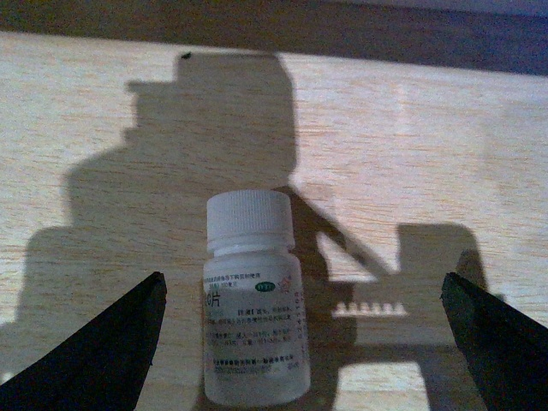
I want to know how far the medicine bottle at [255, 340] is from the camera.
=> 89 millimeters
Please say if the medicine bottle at [255, 340] is on the left or right of the tool.
=> left
In the gripper's own coordinates, how far up or down is the medicine bottle at [255, 340] from its approach axis?
=> down: 4 millimeters
